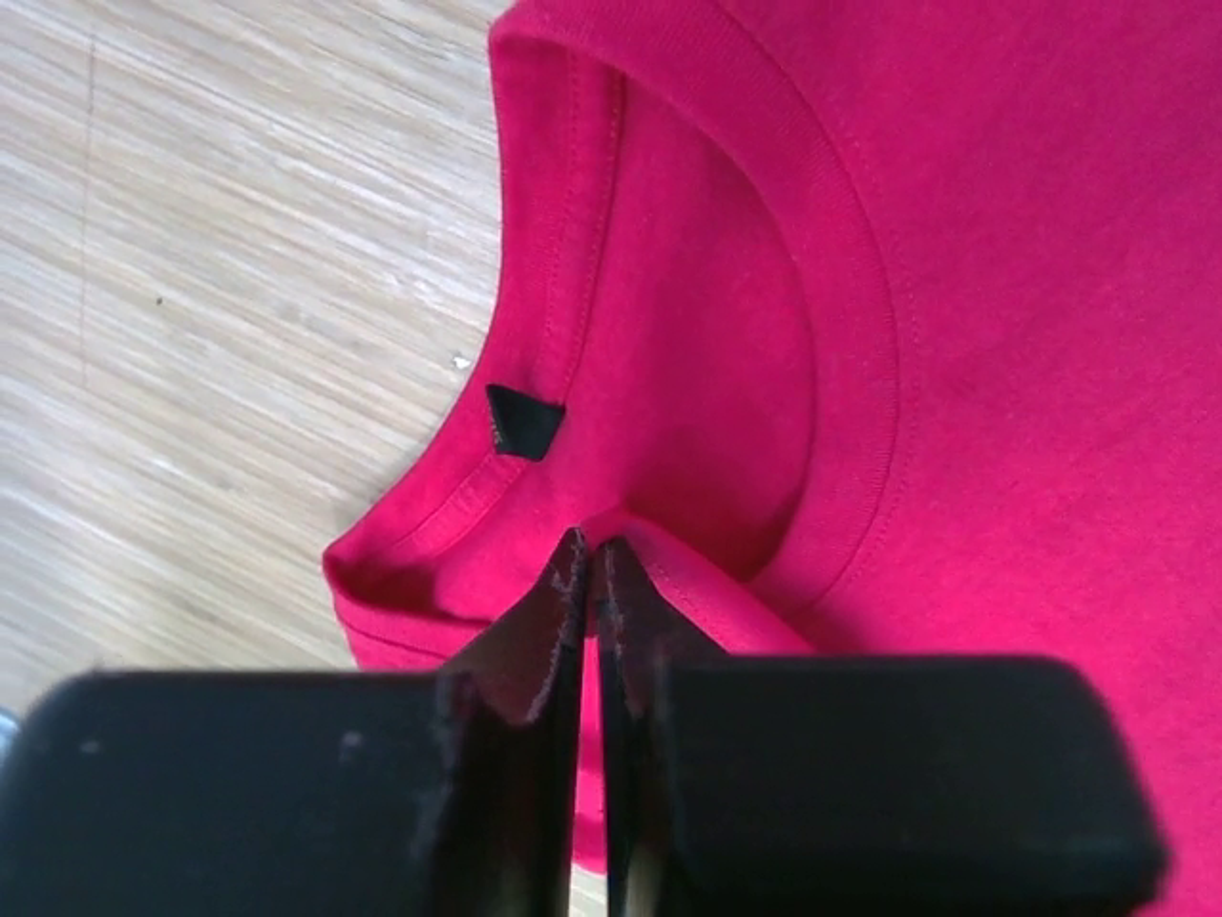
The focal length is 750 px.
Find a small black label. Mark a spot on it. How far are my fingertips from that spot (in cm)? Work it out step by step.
Where the fingertips would meet: at (595, 554), depth: about 14.9 cm
Small black label: at (522, 421), depth: about 17.1 cm
Forward = object depth - fingertip depth = 17.1 - 14.9 = 2.2 cm
Right of the fingertips: about -1.7 cm
Down from the fingertips: about -2.8 cm
Total distance = sqrt(forward^2 + right^2 + down^2) = sqrt(2.2^2 + (-1.7)^2 + (-2.8)^2) = 3.9 cm
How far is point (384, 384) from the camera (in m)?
0.189
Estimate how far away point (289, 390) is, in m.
0.199
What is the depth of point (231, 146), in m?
0.167
